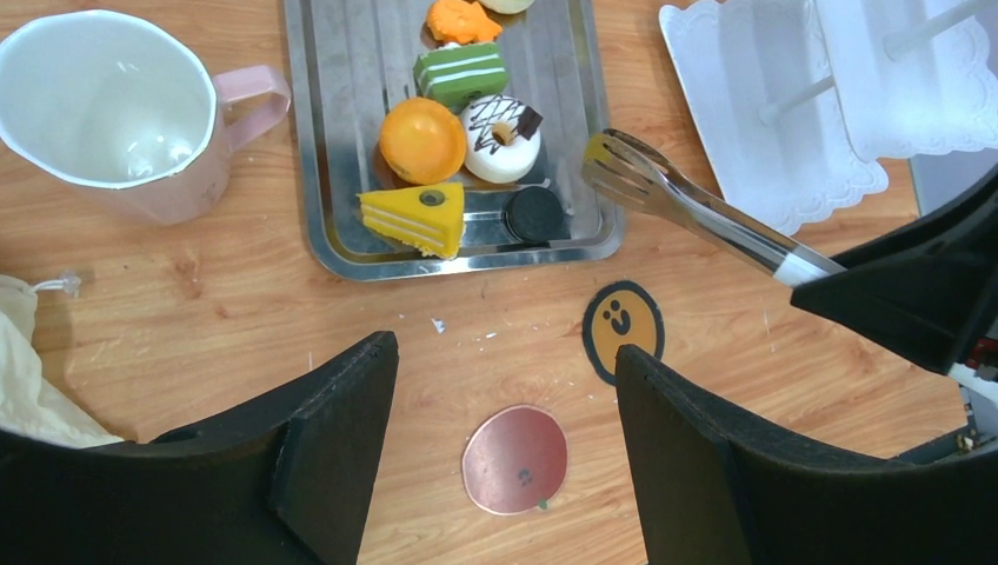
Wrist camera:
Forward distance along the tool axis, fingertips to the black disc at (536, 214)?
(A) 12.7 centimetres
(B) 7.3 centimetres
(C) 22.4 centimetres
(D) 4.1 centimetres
C
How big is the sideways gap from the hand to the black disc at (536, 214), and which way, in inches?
right: 0.7 inches
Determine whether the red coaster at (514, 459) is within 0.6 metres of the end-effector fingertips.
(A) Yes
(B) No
A
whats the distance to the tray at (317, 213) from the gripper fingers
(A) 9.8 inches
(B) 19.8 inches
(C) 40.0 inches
A
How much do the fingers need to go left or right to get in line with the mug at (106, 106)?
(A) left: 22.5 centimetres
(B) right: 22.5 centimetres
A
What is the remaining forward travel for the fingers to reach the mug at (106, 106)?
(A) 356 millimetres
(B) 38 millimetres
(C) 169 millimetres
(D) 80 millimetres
C
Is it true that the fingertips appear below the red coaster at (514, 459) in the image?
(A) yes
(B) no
B
